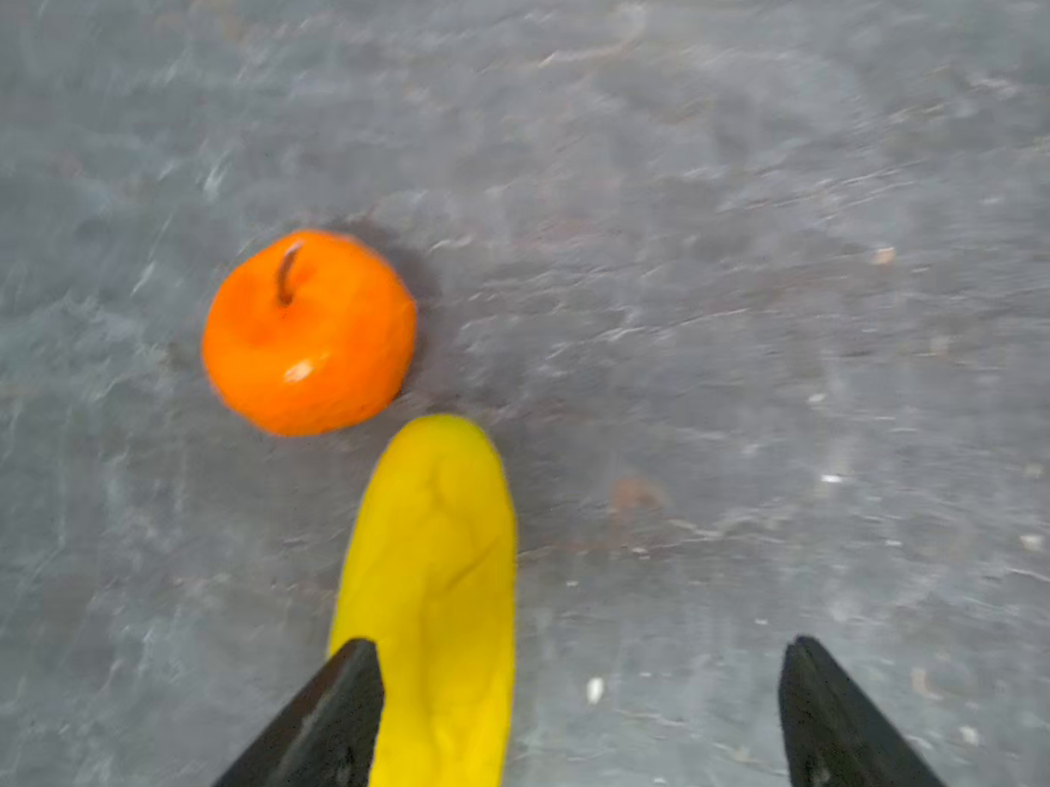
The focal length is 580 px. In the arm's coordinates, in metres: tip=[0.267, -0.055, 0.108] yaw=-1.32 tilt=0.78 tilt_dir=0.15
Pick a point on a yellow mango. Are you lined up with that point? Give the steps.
Yellow mango: pixel (425, 596)
Where the gripper would land, going straight down: (536, 613)
Offset right in the picture ≈ -0.031 m
Offset up in the picture ≈ 0.008 m
Picture right, in the arm's axes = (cos(yaw), sin(yaw)) = (cos(-1.32), sin(-1.32)) = (0.248, -0.969)
Picture up, in the arm's axes = (-sin(yaw), cos(yaw)) = (0.969, 0.248)
Move = offset right * picture right + offset up * picture up = -0.031 * (0.248, -0.969) + 0.008 * (0.969, 0.248) = (0.000, 0.032) m
Target = tip + move = (0.267, -0.055) + (0.000, 0.032) = (0.267, -0.023) m
Length of the move = sqrt(0.000^2 + 0.032^2) = 0.032 m
Lined up (within 0.02 m)? 0.032 >= 0.02, so no
